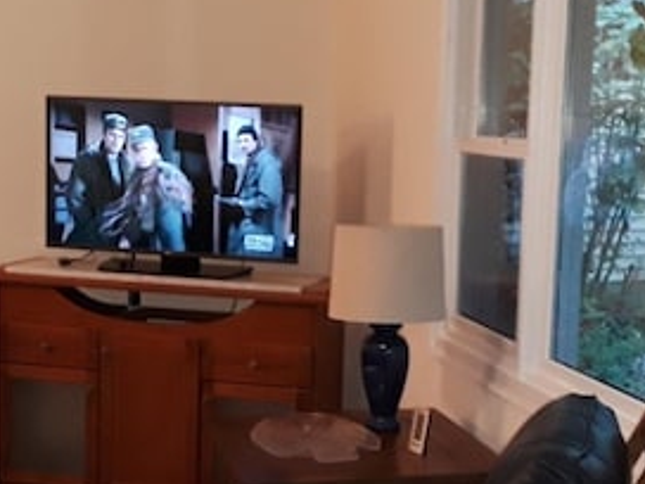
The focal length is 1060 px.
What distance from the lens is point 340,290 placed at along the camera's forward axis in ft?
7.96

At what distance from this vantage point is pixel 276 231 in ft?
11.4

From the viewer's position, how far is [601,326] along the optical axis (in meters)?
2.32

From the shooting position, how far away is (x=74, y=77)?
3.91 metres

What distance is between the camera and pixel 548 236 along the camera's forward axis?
2397mm

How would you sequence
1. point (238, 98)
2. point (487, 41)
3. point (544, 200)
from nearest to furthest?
point (544, 200) → point (487, 41) → point (238, 98)

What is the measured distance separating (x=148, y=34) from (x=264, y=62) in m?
0.44

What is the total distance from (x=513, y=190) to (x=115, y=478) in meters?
1.70

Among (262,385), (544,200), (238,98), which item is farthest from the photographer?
(238,98)

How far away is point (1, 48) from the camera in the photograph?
3853mm

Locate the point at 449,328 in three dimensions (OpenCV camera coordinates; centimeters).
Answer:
(36, 24, 296)

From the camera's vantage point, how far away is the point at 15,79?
12.7ft

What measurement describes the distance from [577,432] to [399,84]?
6.51ft

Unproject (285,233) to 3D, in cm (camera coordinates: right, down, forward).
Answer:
(-12, -3, 348)

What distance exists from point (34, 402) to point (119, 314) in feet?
1.66

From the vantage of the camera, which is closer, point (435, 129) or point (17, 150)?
point (435, 129)

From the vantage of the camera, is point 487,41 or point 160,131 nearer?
point 487,41

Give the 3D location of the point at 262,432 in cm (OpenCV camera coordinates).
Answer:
(-14, 43, 242)

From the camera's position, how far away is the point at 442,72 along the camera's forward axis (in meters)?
2.95

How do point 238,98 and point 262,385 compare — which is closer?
point 262,385

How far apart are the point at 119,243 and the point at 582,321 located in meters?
1.74

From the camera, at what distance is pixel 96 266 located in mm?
3624

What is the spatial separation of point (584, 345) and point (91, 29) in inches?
91.6
